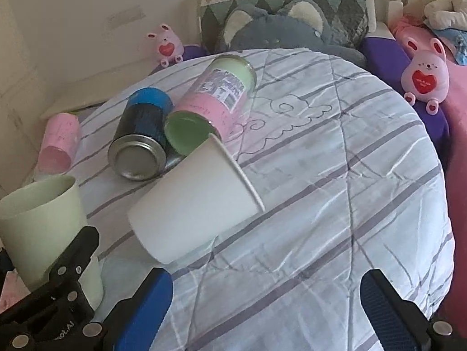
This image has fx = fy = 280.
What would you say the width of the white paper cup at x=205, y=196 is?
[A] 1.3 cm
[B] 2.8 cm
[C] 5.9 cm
C
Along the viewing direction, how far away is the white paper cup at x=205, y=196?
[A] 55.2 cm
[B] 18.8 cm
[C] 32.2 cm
B
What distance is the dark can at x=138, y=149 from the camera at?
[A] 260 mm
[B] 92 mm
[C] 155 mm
A
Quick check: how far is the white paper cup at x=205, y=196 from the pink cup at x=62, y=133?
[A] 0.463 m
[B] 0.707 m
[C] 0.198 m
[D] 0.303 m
D
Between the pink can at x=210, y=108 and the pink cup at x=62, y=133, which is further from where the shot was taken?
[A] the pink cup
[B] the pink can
A
